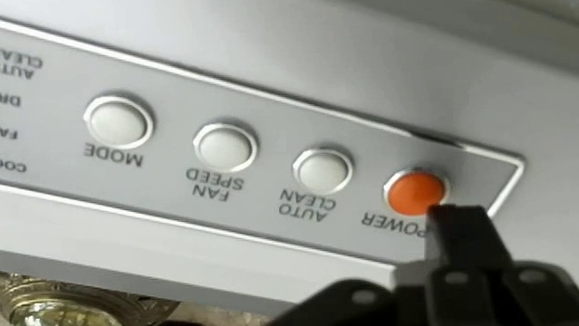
Which of these two is further from the camera: the spot at (201, 210), the spot at (515, 282)?
A) the spot at (201, 210)
B) the spot at (515, 282)
A)
how much further is the orange power button @ (416, 193) than the spot at (414, 53) from the cam
0.9 inches
Estimate how far from the lens the spot at (150, 243) is.
A) 7.4 inches
B) 5.1 inches
A)
